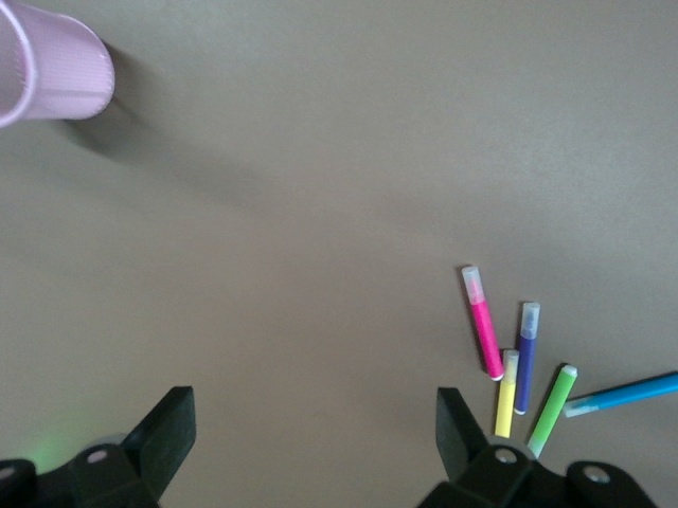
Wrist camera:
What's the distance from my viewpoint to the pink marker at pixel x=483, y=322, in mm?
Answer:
410 millimeters
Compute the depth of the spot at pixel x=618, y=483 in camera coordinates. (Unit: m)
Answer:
0.092 meters
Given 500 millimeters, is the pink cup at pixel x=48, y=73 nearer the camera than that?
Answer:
yes
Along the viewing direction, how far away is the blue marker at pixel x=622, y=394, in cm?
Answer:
43.9 centimeters
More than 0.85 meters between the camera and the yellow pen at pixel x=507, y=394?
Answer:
no
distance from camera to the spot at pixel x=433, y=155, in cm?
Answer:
36.5 centimeters
